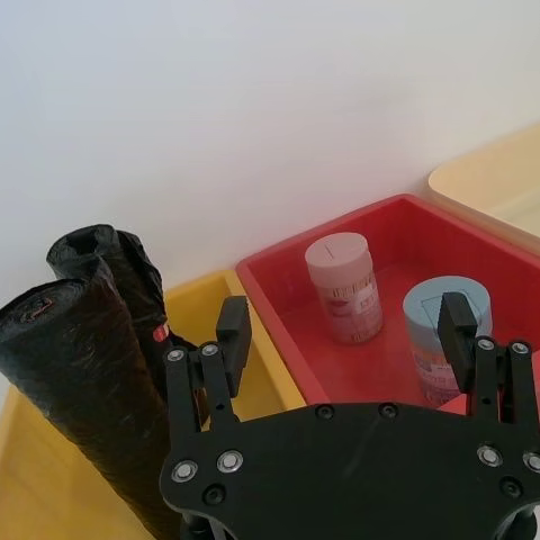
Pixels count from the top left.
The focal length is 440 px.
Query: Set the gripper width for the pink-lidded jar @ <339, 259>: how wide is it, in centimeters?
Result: That'd be about 4.6 centimeters.
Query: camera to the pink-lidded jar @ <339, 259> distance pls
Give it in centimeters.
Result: 33.4 centimeters from the camera.
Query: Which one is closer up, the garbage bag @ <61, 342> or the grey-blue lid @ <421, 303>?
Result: The garbage bag, by the look of it.
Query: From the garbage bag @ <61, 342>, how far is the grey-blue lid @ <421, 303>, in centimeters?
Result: About 18.6 centimeters.
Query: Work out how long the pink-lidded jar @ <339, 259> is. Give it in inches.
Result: Maybe 3.7 inches.
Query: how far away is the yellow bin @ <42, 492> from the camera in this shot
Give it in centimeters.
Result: Depth: 28.0 centimeters.
